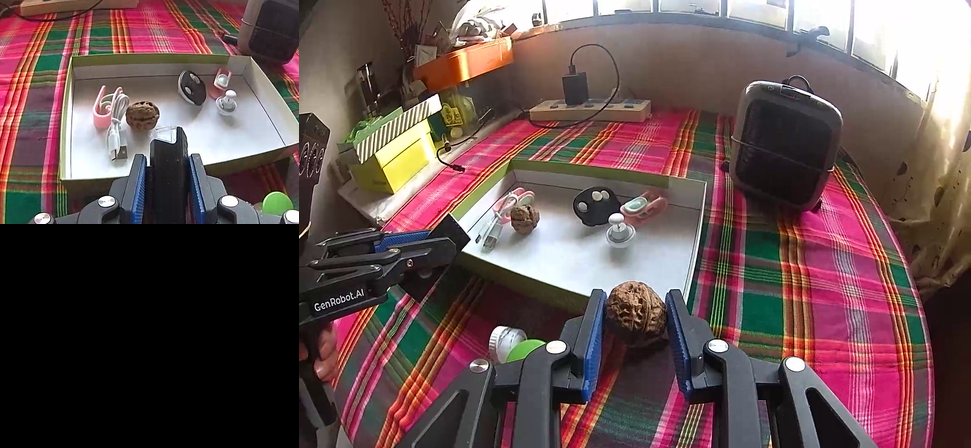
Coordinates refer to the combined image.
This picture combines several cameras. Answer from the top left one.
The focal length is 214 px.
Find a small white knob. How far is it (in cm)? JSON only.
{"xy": [227, 103], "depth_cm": 23.7}
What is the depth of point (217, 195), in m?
0.08
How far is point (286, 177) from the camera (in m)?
0.20
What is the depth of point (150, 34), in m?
0.35
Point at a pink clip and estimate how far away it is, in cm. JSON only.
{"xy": [101, 107], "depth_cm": 21.0}
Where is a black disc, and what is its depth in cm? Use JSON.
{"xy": [191, 88], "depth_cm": 24.3}
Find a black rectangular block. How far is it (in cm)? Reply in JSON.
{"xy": [169, 183], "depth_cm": 9.8}
